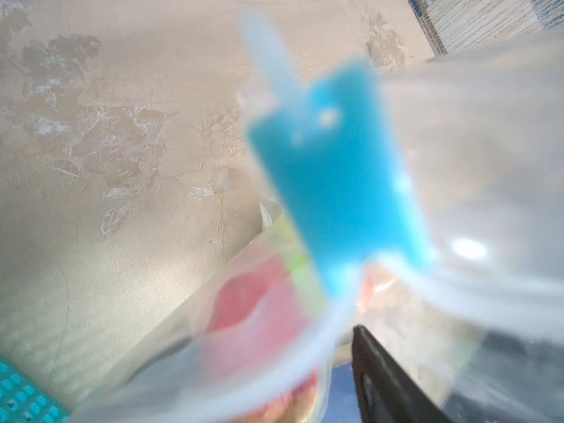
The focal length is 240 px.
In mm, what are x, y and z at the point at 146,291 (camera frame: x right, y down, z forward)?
(-118, 64, 201)

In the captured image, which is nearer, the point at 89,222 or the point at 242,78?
the point at 89,222

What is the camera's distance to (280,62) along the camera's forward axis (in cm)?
28.5

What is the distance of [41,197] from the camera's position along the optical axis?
180 millimetres

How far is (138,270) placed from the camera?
201 mm

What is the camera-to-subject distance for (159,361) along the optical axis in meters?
0.199

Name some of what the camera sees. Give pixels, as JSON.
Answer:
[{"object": "red food", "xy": [250, 311]}]

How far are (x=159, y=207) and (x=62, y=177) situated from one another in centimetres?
7.7

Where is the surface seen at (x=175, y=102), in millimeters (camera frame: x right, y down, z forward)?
(-107, -102, 229)

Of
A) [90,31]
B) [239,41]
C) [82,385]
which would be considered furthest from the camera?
[239,41]

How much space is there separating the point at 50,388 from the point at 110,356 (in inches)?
1.54

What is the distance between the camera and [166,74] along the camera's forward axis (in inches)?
9.03

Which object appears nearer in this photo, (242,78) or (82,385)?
(82,385)

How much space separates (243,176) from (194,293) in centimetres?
11.6

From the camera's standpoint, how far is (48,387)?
6.68 inches

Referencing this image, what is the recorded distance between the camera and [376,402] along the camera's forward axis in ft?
0.276

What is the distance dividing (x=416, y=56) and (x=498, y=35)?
132mm

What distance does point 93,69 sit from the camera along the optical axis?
0.670ft
